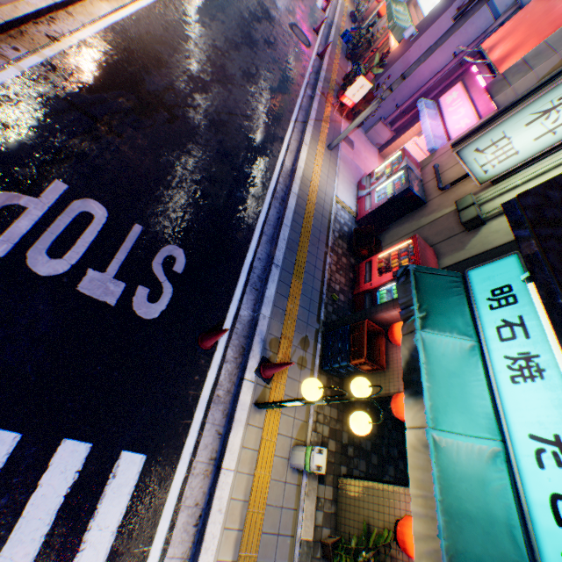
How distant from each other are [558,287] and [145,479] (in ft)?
17.8

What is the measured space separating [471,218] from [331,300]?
3.98m

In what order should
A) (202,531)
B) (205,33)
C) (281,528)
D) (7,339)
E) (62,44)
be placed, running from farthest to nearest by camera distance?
(205,33), (62,44), (281,528), (202,531), (7,339)

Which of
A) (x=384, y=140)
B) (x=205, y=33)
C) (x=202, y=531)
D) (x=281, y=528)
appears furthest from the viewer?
(x=384, y=140)

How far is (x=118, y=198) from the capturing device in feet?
16.9

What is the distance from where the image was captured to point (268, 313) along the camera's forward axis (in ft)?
19.8

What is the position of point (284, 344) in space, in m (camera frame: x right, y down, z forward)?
(0.07, 1.35, 5.95)

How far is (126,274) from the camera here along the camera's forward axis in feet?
15.6

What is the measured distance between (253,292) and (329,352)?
219 centimetres

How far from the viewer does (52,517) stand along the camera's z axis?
3234mm

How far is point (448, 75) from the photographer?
11750mm

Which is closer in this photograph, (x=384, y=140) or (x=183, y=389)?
(x=183, y=389)

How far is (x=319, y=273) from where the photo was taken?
7.62 m

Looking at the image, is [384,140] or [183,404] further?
[384,140]

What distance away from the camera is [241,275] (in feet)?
20.4

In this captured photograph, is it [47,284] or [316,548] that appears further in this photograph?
[316,548]

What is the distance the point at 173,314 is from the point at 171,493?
104 inches

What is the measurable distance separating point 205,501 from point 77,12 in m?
9.92

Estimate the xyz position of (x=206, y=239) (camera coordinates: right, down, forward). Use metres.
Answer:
(-1.59, -0.89, 6.02)

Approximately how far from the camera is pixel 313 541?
15.8 feet

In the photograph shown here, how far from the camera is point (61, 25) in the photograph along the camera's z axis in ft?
18.9

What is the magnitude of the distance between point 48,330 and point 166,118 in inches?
208

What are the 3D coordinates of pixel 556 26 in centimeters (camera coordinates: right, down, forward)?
(773, -714, 789)
